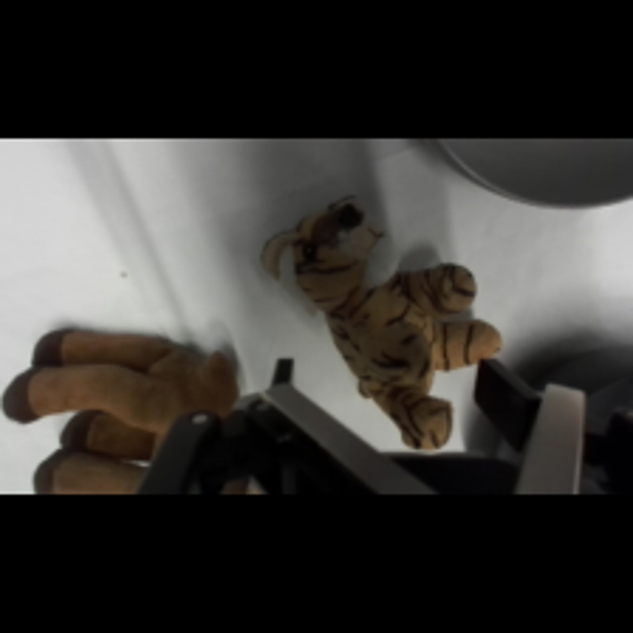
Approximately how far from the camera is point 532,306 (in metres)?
0.238

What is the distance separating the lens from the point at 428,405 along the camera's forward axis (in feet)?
0.540

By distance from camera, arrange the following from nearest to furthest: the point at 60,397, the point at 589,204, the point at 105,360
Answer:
1. the point at 589,204
2. the point at 60,397
3. the point at 105,360

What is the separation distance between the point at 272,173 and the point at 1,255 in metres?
0.175

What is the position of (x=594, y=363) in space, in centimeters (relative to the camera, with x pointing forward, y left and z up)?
(20.9, -16.9, -2.6)

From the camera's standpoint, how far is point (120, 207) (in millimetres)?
206

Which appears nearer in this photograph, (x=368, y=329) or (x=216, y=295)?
(x=368, y=329)

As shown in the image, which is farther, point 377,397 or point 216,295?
point 216,295

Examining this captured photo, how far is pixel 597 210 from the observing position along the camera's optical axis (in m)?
0.220

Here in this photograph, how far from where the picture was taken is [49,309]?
0.223 metres

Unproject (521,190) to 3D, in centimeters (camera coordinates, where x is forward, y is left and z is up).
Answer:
(16.9, -10.0, 6.4)

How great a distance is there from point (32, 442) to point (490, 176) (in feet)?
1.159

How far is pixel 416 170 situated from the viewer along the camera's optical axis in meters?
0.208

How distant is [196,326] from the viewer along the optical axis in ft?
0.758

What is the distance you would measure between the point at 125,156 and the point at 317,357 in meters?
0.171

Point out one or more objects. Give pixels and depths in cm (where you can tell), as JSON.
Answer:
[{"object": "tiger", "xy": [388, 329]}, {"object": "brown toy", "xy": [120, 402], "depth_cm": 19.1}]

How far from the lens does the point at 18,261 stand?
213 mm

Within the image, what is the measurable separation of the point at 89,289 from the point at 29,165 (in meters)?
0.076
